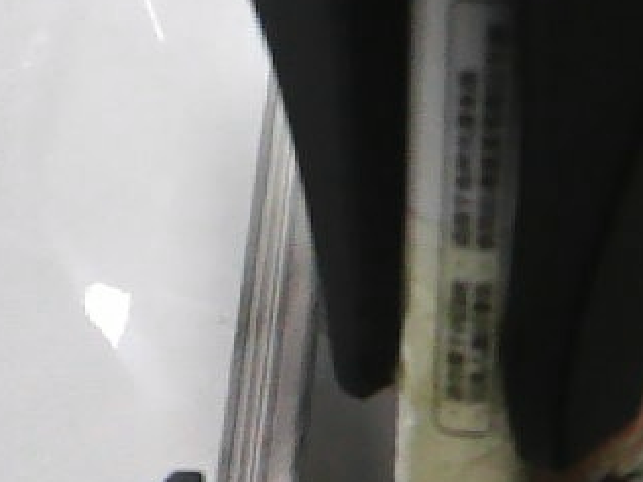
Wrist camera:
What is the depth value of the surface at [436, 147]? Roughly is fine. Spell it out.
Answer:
Seventy-six millimetres.
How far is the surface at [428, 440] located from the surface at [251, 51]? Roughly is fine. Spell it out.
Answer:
One hundred ninety-three millimetres.
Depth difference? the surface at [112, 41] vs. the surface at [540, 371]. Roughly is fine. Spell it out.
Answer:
One hundred seventy-two millimetres.
